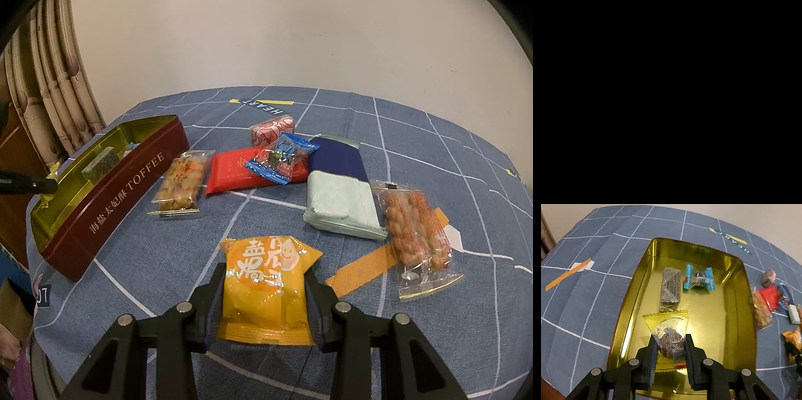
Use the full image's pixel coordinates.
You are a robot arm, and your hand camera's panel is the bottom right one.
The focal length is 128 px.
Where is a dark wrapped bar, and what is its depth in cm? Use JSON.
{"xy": [670, 288], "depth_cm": 17.4}
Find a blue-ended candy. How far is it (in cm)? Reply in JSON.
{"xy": [699, 279], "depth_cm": 20.5}
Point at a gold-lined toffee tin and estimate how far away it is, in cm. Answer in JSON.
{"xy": [738, 330], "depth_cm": 19.1}
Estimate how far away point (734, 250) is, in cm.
30.3
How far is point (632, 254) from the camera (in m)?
0.248
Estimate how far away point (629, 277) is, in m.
0.219
